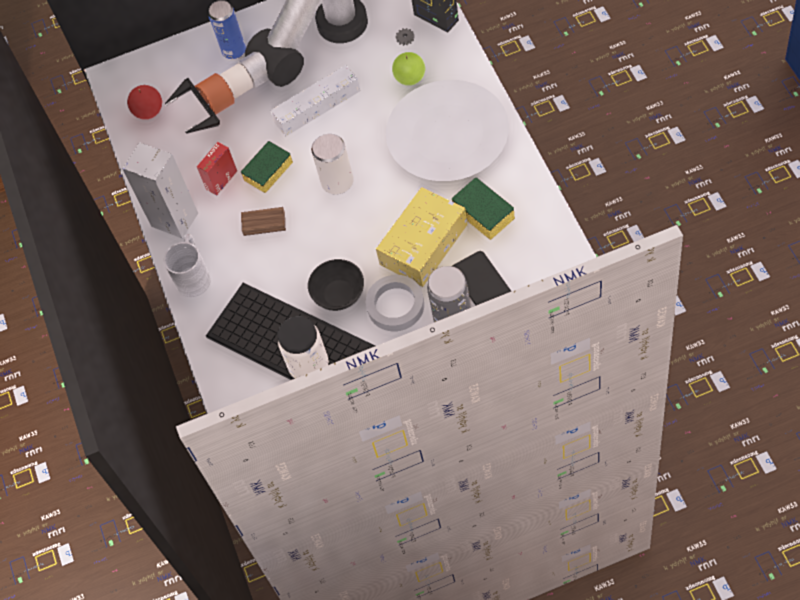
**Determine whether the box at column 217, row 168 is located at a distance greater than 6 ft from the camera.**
Yes

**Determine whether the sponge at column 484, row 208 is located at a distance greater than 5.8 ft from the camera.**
Yes

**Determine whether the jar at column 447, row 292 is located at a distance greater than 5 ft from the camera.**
Yes

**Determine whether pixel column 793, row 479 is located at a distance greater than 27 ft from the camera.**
No

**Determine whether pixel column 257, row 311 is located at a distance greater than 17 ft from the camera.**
No

